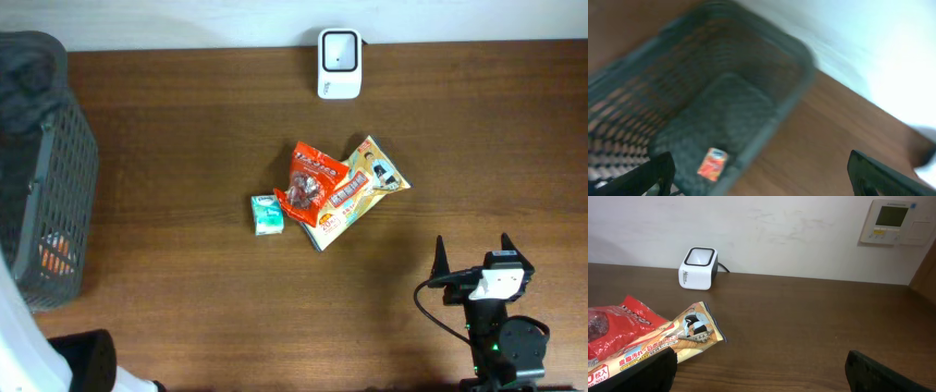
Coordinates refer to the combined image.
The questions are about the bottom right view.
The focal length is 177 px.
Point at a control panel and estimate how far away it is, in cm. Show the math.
Position in the image: (893, 223)
Edges: (866, 220), (910, 224)
Span in pixels = sqrt((910 - 866)^2 + (224 - 220)^2) = 44 px
Real span ≈ 14.5 cm
Depth = focal length * real span / span in pixels = 177 * 14.5 / 44 = 58.3 cm
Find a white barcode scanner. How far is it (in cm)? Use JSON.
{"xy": [698, 268], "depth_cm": 47.8}
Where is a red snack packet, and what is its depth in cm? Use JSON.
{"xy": [615, 324], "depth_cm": 27.6}
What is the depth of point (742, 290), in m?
0.516
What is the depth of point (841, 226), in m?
0.561
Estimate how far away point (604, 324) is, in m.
0.269
